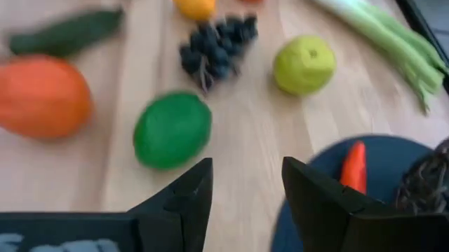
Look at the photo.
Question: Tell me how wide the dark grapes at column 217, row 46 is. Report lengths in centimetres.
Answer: 7cm

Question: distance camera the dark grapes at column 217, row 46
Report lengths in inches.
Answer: The camera is 10in from the dark grapes at column 217, row 46.

